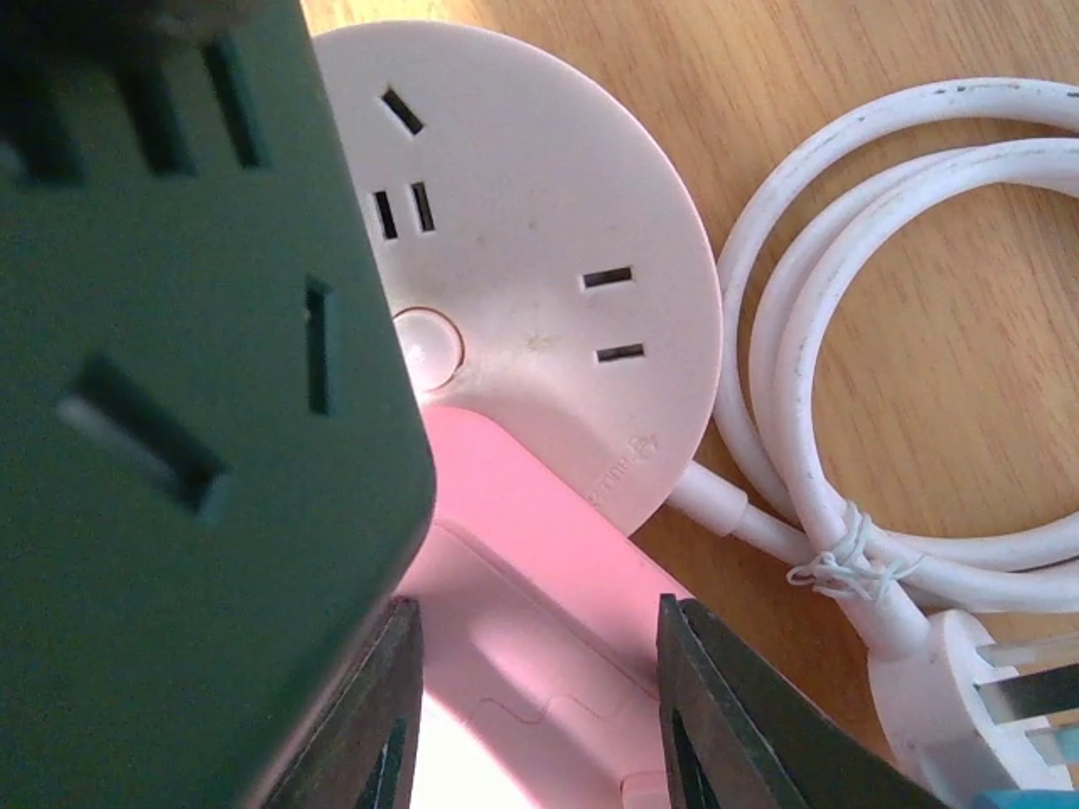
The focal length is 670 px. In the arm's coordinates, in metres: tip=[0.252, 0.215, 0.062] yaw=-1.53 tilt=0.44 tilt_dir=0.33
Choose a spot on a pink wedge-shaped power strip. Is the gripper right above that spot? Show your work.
Pink wedge-shaped power strip: pixel (536, 597)
Going straight down, the gripper lands at: (543, 621)
Offset right in the image ~ -0.002 m
Offset up in the image ~ 0.004 m
Image right, in the arm's axes = (cos(yaw), sin(yaw)) = (cos(-1.53), sin(-1.53)) = (0.041, -0.999)
Image up, in the arm's axes = (-sin(yaw), cos(yaw)) = (0.999, 0.041)
Move = offset right * image right + offset up * image up = -0.002 * (0.041, -0.999) + 0.004 * (0.999, 0.041) = (0.004, 0.002) m
New position = tip + move = (0.252, 0.215) + (0.004, 0.002) = (0.256, 0.217) m
Distance to move = sqrt(0.004**2 + 0.002**2) = 0.004 m
Lined up (within 0.02 m)? 0.004 < 0.02, so yes
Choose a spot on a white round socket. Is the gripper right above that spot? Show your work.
White round socket: pixel (530, 218)
Going straight down, the gripper lands at: (543, 621)
Offset right in the image ~ -0.004 m
Offset up in the image ~ 0.061 m
Image right, in the arm's axes = (cos(yaw), sin(yaw)) = (cos(-1.53), sin(-1.53)) = (0.041, -0.999)
Image up, in the arm's axes = (-sin(yaw), cos(yaw)) = (0.999, 0.041)
Move = offset right * image right + offset up * image up = -0.004 * (0.041, -0.999) + 0.061 * (0.999, 0.041) = (0.061, 0.006) m
New position = tip + move = (0.252, 0.215) + (0.061, 0.006) = (0.313, 0.221) m
Distance to move = sqrt(0.061**2 + 0.006**2) = 0.061 m
Lined up (within 0.02 m)? 0.061 >= 0.02, so no
